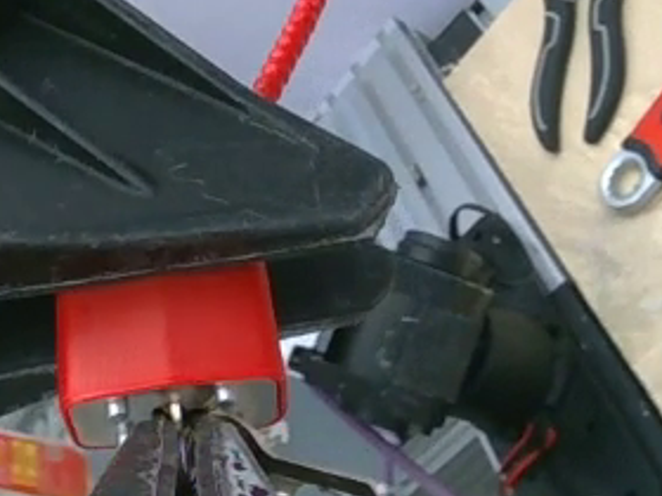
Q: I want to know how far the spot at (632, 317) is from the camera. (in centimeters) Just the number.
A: 53.1
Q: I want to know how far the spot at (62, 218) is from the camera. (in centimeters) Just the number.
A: 14.8
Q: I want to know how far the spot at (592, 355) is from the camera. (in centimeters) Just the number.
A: 53.3
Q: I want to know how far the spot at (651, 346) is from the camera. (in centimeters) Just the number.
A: 51.6
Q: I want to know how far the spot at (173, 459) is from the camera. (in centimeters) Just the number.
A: 11.9
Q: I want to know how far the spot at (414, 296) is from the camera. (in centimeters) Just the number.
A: 45.8
